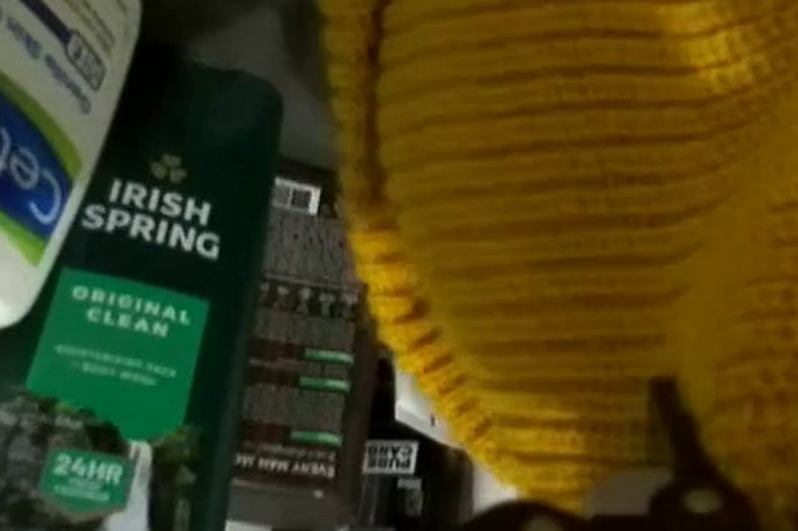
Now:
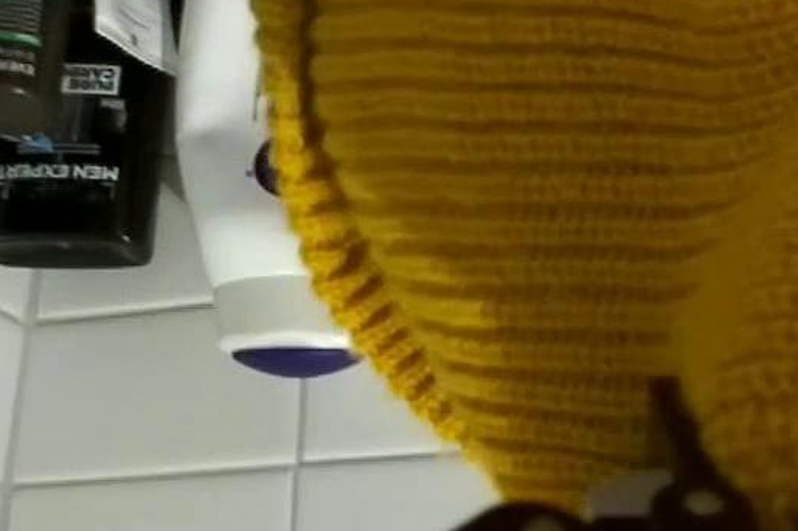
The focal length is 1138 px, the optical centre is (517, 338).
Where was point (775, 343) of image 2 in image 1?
moved
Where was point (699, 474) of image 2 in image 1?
on the gripper
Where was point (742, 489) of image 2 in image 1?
on the gripper
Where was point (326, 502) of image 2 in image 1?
out of view
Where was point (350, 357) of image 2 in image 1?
out of view
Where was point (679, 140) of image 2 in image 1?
moved
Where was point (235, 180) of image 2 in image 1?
out of view
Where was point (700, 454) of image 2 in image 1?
on the gripper
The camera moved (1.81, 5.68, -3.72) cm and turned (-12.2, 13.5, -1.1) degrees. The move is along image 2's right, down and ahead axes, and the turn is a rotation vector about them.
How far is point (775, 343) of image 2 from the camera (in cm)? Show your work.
Match in image 1: it moved, so can't triangulate
Depth by eye ≈ 14.0 cm
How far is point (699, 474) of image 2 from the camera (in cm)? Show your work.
Match in image 1: it moves with the camera, so can't triangulate
Depth by eye ≈ 13.7 cm
